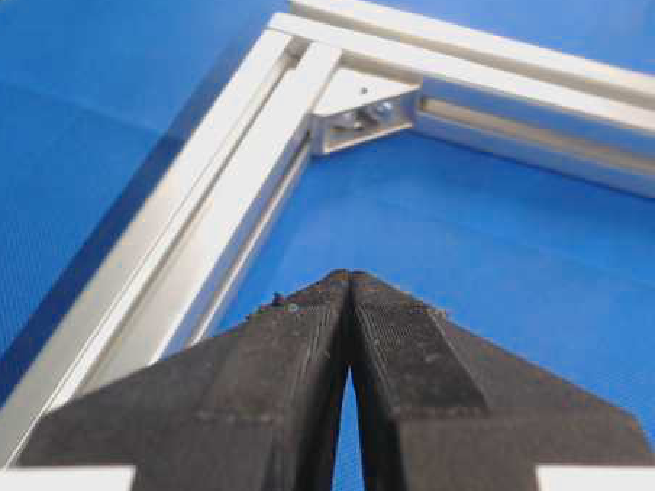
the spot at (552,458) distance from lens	69 mm
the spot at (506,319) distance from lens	259 mm
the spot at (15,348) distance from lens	244 mm
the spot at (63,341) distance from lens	210 mm
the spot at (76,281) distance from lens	259 mm
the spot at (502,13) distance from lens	353 mm
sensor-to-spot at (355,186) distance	290 mm
